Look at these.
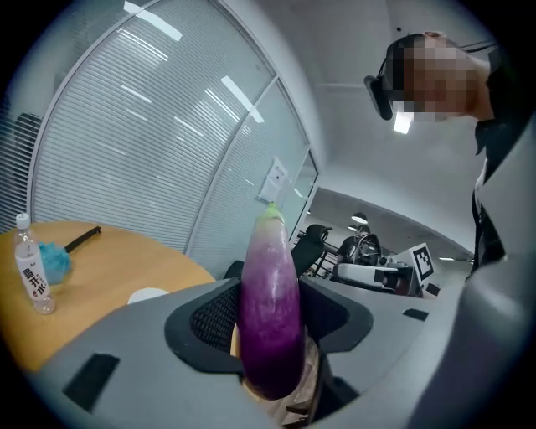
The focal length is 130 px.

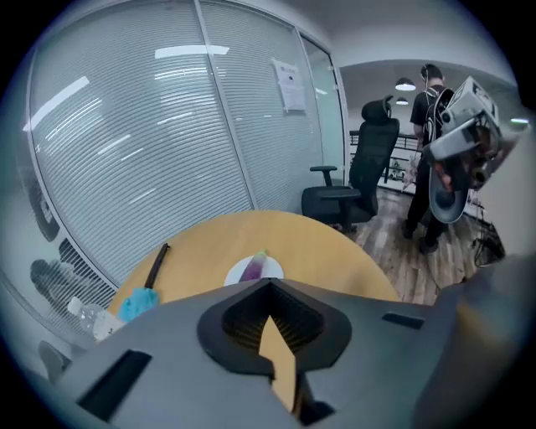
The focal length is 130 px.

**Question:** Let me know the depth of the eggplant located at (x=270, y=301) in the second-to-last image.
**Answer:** 7.3cm

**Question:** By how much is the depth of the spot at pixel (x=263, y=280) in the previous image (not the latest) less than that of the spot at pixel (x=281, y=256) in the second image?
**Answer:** 28.9cm

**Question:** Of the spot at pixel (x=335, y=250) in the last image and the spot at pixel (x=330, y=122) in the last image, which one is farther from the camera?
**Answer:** The spot at pixel (x=330, y=122) in the last image

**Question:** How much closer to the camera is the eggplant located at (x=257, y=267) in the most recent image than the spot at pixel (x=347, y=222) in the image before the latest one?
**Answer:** 363.6cm

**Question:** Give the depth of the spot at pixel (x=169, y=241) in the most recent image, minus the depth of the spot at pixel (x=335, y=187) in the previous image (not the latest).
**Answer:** -172.5cm

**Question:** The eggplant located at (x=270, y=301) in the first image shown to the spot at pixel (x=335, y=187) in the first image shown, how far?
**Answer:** 268.7cm

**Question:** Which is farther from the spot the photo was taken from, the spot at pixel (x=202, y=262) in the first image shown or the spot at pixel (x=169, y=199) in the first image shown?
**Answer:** The spot at pixel (x=202, y=262) in the first image shown

